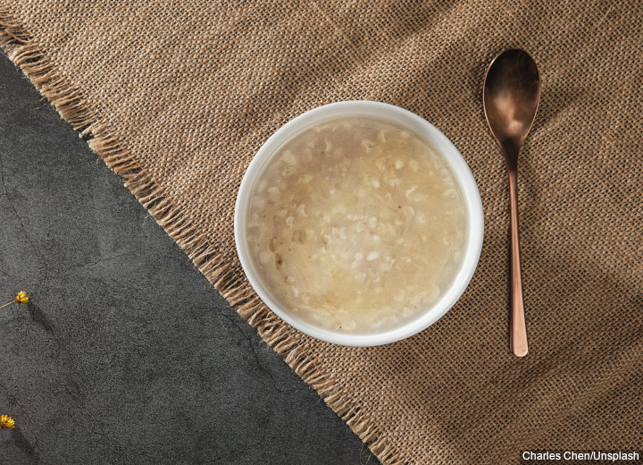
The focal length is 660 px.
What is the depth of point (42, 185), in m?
0.446
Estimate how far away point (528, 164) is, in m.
0.421
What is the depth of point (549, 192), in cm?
42.0
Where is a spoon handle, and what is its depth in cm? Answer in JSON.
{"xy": [516, 273], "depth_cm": 41.2}
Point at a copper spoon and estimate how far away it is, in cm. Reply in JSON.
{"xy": [509, 134], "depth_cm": 41.6}
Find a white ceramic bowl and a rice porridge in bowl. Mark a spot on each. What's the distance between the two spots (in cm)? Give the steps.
White ceramic bowl: pixel (464, 192), depth ≈ 37.7 cm
Rice porridge in bowl: pixel (354, 225), depth ≈ 37.0 cm
Gap across the image ≈ 6.6 cm
Depth gap = 37.7 − 37.0 = 0.7 cm
Straight-line distance = √(gap across the image² + depth gap²) = √(6.6² + 0.7²) = 6.6 cm
